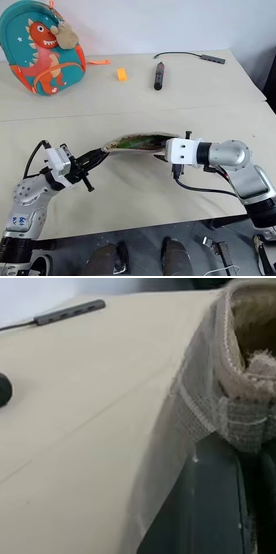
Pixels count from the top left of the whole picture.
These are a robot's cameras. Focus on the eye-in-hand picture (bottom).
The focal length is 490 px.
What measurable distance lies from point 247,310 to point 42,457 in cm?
26.9

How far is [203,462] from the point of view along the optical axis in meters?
0.077

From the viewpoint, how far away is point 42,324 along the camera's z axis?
73.6 cm

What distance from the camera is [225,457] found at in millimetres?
78

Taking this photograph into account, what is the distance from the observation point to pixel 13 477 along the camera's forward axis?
34.6 cm

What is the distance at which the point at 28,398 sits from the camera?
18.93 inches

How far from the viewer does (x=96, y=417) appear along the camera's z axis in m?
0.408

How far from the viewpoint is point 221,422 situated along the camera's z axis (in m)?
0.085

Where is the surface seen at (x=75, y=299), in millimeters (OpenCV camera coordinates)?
(-103, -199, 852)

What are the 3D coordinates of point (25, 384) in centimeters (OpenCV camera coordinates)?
(-11.4, -3.2, 52.1)

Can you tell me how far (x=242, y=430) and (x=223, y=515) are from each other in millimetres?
20

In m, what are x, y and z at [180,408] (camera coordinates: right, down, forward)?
(0.011, -0.002, 0.126)

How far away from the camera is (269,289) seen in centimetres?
11.7

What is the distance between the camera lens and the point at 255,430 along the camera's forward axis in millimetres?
81
